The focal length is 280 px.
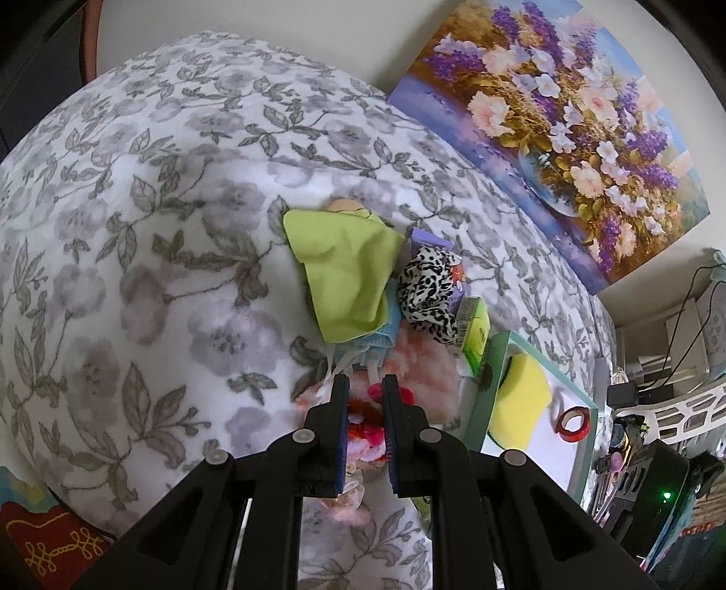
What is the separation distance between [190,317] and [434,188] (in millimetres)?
323

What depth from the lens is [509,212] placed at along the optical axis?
1.331ft

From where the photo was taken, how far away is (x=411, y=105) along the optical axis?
37.3 centimetres

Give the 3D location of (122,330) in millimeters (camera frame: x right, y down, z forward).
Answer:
(-183, 14, 154)

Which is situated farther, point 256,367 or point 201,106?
point 201,106

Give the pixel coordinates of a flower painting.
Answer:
(567, 118)

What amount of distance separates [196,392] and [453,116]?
0.506 metres

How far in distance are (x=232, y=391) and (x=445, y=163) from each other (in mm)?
412

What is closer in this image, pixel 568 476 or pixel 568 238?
pixel 568 476

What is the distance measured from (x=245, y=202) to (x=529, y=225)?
464 millimetres

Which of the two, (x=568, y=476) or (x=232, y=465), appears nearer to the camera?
(x=232, y=465)

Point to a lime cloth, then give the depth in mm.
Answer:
(344,277), 213 mm

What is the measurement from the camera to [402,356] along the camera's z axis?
7.98 inches

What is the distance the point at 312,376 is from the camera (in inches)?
8.15

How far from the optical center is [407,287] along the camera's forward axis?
206mm

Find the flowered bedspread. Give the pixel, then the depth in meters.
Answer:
(135, 254), 0.172 meters

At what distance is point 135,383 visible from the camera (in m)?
0.149

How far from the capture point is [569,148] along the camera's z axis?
0.305 meters

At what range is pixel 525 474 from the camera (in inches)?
2.26

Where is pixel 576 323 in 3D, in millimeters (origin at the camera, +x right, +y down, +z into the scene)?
(393, 22, 401)
